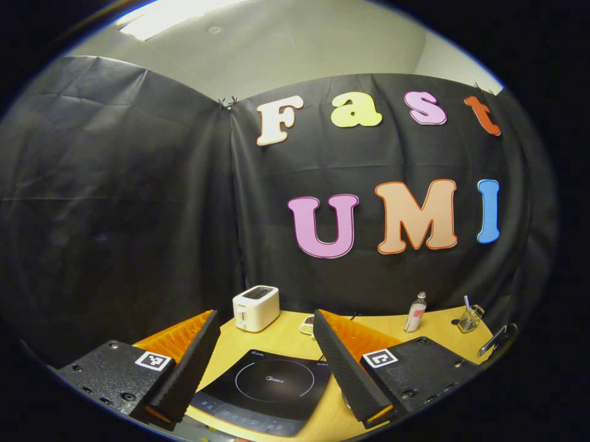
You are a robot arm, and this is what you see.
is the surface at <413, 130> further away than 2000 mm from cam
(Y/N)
N.
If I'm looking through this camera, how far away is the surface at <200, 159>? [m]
0.748 m.
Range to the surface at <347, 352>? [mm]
85 mm.
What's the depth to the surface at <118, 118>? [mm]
367 mm.
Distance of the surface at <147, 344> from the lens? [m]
0.067 m.
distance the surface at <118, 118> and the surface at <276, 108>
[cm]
75.1 cm.
